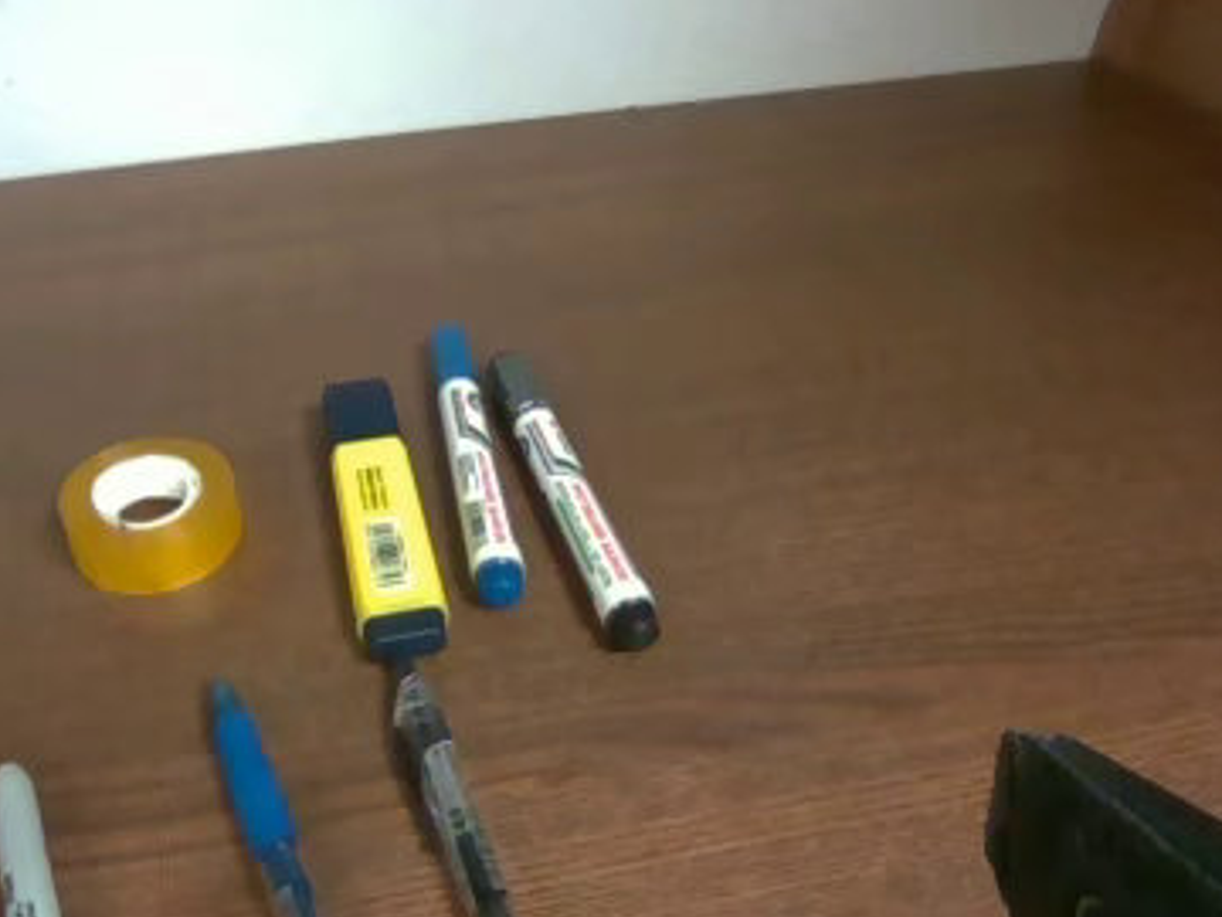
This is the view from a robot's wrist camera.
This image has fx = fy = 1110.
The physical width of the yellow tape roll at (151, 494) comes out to 0.050 meters.
